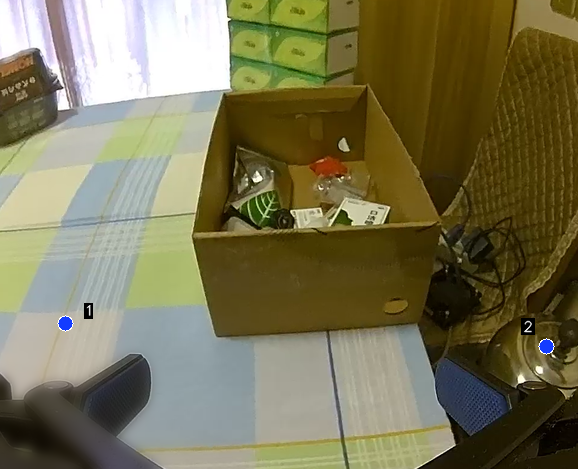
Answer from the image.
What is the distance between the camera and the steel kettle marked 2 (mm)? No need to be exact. 586
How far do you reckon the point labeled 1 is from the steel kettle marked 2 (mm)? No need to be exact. 656
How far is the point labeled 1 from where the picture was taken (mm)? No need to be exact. 457
